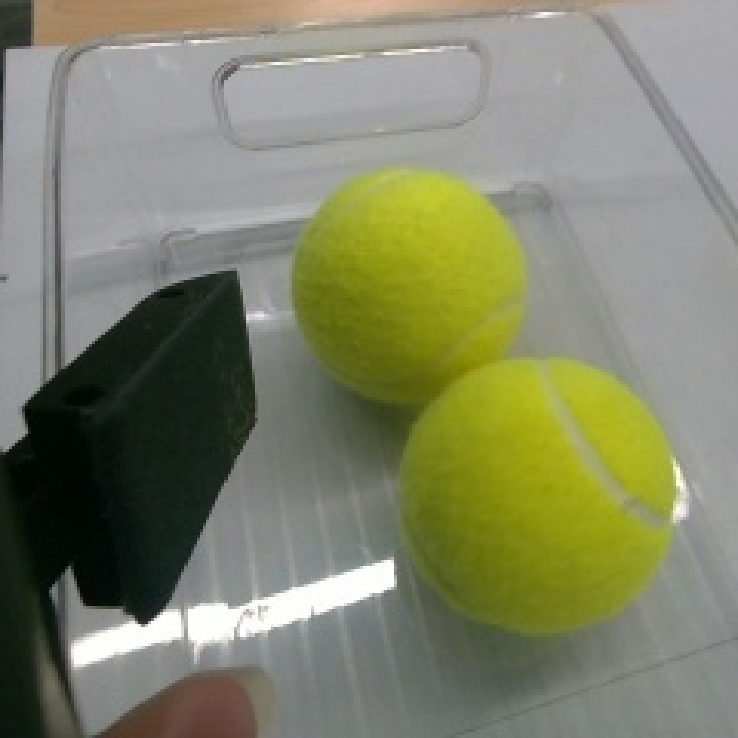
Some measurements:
1. Could you tell me the width of the tennis ball at (536, 468)? Answer in cm. Reply in plain English.
6.4cm
2. Given the tennis ball at (536, 468) and the tray, return the one farther from the camera. Reply in plain English.
the tray
